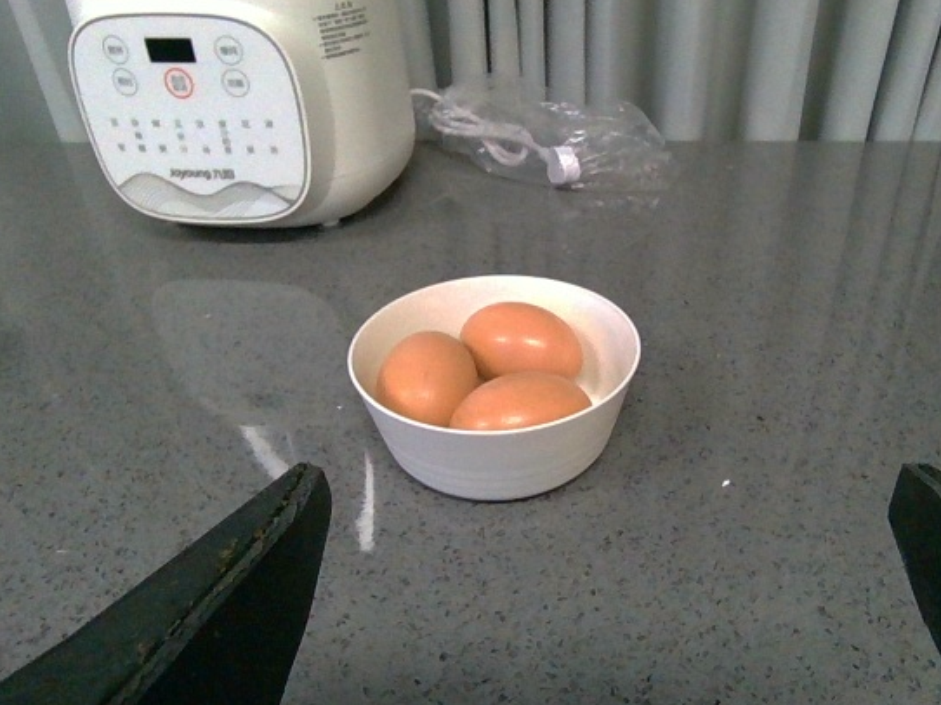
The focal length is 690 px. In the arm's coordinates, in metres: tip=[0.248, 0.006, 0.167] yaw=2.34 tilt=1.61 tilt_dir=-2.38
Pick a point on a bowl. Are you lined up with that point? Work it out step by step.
Bowl: at (495, 466)
Where the gripper would land if lowered vertically: below the image
Gap right in the image ≈ -0.027 m
Gap up in the image ≈ 0.117 m
Image right, in the arm's axes = (cos(yaw), sin(yaw)) = (cos(2.34), sin(2.34)) = (-0.696, 0.718)
Image up, in the arm's axes = (-sin(yaw), cos(yaw)) = (-0.718, -0.696)
Move = gap right × image right + gap up × image up = -0.027 × (-0.696, 0.718) + 0.117 × (-0.718, -0.696) = (-0.065, -0.101) m
Target = tip + move = (0.248, 0.006) + (-0.065, -0.101) = (0.183, -0.095) m
Length of the move = √((-0.065)² + (-0.101)²) = 0.120 m
Lined up (within 0.02 m)? 0.120 ≥ 0.02, so no
